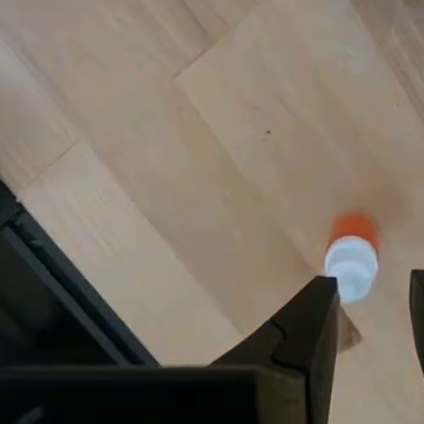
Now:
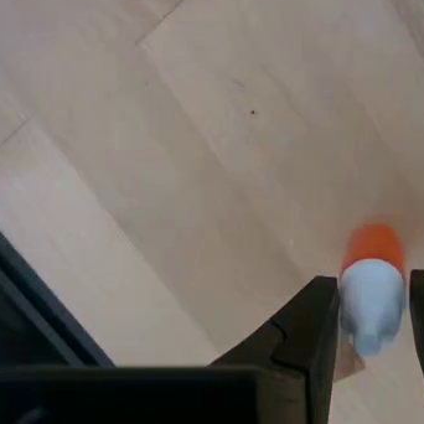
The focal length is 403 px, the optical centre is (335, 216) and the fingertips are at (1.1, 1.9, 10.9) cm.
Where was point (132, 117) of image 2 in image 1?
[166, 136]
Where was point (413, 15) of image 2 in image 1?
[394, 55]
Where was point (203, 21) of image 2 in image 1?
[229, 61]
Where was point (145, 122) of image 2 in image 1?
[178, 140]
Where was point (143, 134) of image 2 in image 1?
[175, 150]
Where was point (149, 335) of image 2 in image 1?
[178, 320]
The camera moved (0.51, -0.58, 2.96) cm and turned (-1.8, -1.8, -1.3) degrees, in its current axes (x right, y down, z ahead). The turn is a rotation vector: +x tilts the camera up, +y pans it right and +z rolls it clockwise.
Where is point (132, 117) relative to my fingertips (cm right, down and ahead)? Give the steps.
Same point in image 1: (166, 136)
Lens distortion: small
Corrected for the turn = (166, 136) rotated by (1.8, 1.8, 1.3) degrees = (182, 120)
Shift in x = 182 − 132 = 50 px
Pixels from centre = 182 − 335 = -153 px
Depth = (focal length × move right − pixels from centre × move ahead) / shift = (403 × 0.51 − (-153) × 2.96) / 50 = (205.53 − (-452.88)) / 50 = 658.41 / 50 = 13.2 cm
Right of the camera = (x − centre x) × depth / focal length = (132 − 335) × 13.2 / 403 = -6.6 cm
Down from the camera = (y − centre y) × depth / focal length = (117 − 216) × 13.2 / 403 = -3.2 cm
Offset = (right, down, depth) − fingertips = (-6.6, -3.2, 13.2) − (1.1, 1.9, 10.9) = (-7.7, -5.1, 2.3) cm
If I closed now, would that point be between the fingertips? no
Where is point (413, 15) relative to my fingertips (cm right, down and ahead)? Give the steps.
Same point in image 1: (394, 55)
Lens distortion: small
Corrected for the turn = (394, 55) rotated by (1.8, 1.8, 1.3) degrees = (412, 41)
Shift in y = 41 − 15 = 26 px
Pixels from centre = 41 − 216 = -175 px
Depth = (focal length × move down − pixels from centre × move ahead) / shift = (403 × (-0.58) − (-175) × 2.96) / 26 = (-233.74 − (-518)) / 26 = 284.26 / 26 = 10.9 cm
Right of the camera = (x − centre x) × depth / focal length = (413 − 335) × 10.9 / 403 = 2.1 cm
Down from the camera = (y − centre y) × depth / focal length = (15 − 216) × 10.9 / 403 = -5.4 cm
Offset = (right, down, depth) − fingertips = (2.1, -5.4, 10.9) − (1.1, 1.9, 10.9) = (1.0, -7.3, 0.0) cm
If I closed now, would that point be between the fingertips? no
